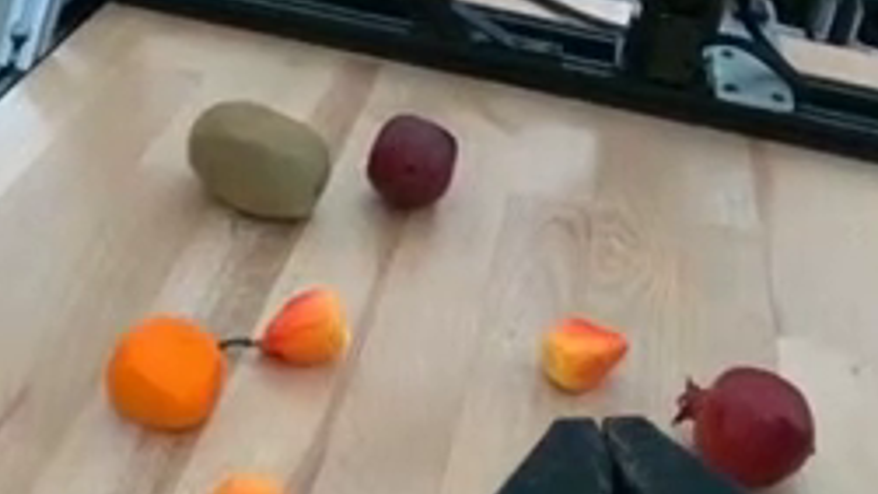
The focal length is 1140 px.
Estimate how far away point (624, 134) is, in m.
0.69
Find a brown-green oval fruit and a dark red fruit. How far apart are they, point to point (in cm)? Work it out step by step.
Brown-green oval fruit: pixel (257, 152), depth ≈ 53.8 cm
Dark red fruit: pixel (414, 152), depth ≈ 56.4 cm
Offset across the image ≈ 7.3 cm
Depth offset = 56.4 − 53.8 = 2.6 cm
Total distance = √(offset across the image² + depth offset²) = √(7.3² + 2.6²) = 7.7 cm
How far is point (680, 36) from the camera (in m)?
0.70
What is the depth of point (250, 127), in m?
0.54
